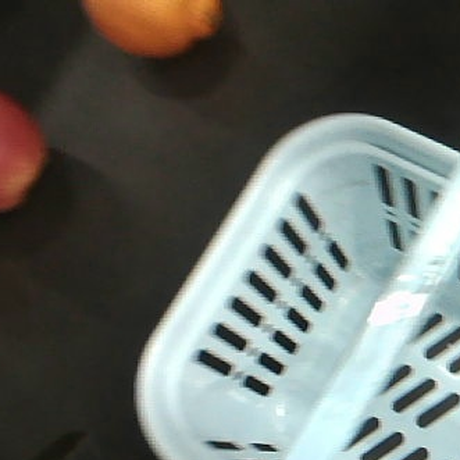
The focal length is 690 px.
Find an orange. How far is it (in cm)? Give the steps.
Position in the image: (153, 28)
Endpoints: (96, 29), (217, 29)
Size in pixels = 217 - 96 = 121 px
Actual size ≈ 8.7 cm
Distance = focal length × actual size / size in pixels = 690 × 8.7 / 121 = 49.6 cm
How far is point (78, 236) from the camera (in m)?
0.533
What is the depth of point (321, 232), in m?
0.393
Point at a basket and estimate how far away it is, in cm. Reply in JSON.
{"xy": [399, 306], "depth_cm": 19.0}
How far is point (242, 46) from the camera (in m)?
0.541
